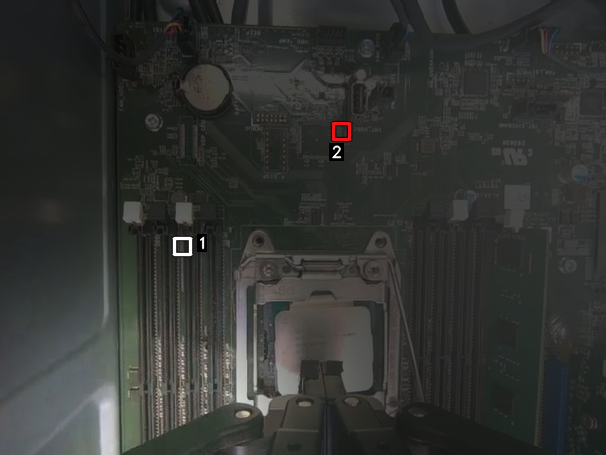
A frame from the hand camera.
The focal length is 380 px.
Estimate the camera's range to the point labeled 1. 0.165 meters.
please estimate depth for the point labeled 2 0.171 meters.
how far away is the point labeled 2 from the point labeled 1 0.088 meters.
